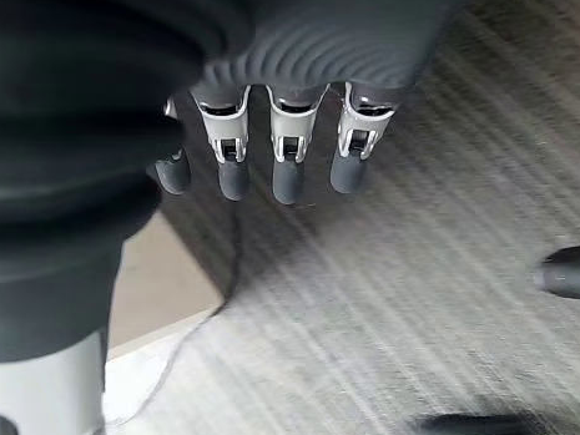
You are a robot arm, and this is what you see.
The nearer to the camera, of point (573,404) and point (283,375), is point (573,404).
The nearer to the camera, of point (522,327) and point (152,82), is point (152,82).
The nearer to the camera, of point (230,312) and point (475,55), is point (475,55).
